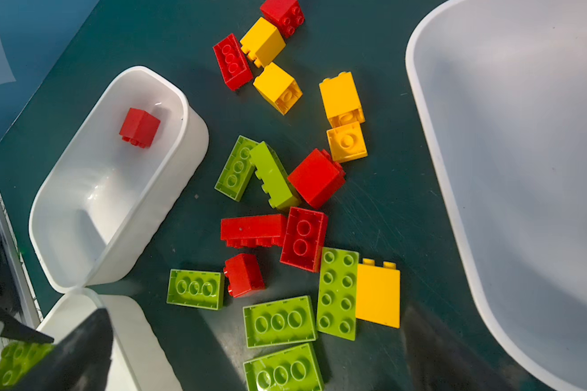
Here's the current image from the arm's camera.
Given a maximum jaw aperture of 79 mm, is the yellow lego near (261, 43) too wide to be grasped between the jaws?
no
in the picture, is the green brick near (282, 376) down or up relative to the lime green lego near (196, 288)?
down
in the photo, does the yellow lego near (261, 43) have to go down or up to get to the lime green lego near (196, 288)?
down
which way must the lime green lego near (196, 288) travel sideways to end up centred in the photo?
right
